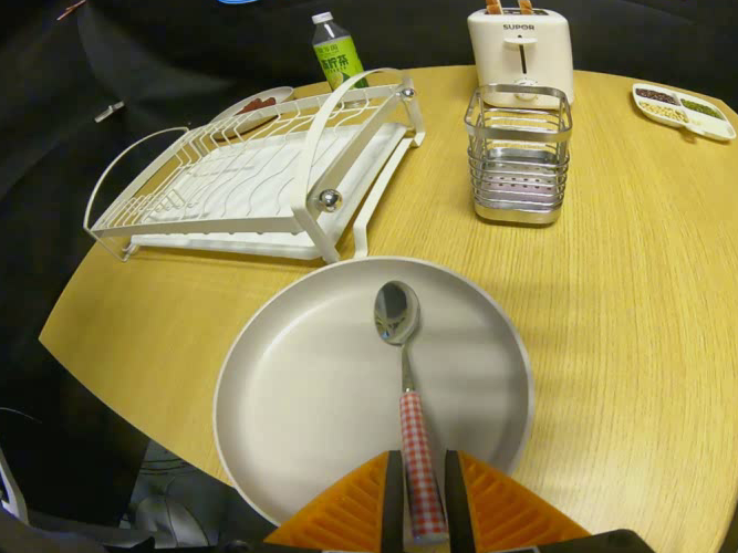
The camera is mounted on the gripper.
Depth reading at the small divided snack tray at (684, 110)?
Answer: 11.7 in
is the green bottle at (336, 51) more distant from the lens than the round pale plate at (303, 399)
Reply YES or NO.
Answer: YES
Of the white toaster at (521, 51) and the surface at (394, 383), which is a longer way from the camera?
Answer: the white toaster at (521, 51)
